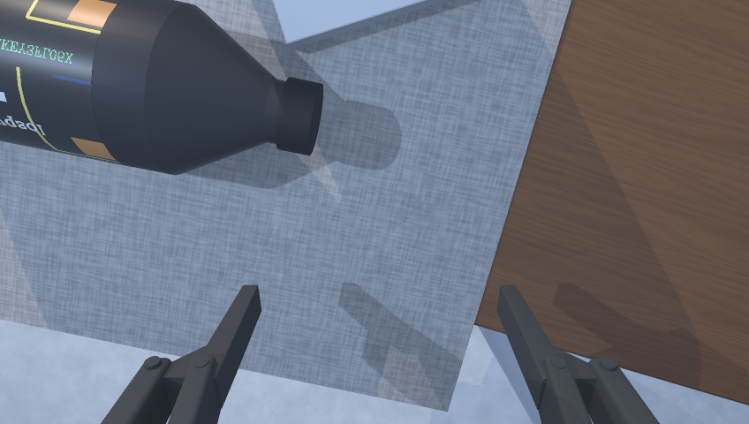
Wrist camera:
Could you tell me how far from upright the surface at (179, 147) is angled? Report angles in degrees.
38 deg
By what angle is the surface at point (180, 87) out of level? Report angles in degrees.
31 deg
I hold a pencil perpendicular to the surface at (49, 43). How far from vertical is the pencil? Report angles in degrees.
10 deg
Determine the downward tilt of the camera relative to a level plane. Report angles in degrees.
79 deg
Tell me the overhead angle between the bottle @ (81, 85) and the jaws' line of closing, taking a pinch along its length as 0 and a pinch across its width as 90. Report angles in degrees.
12 deg
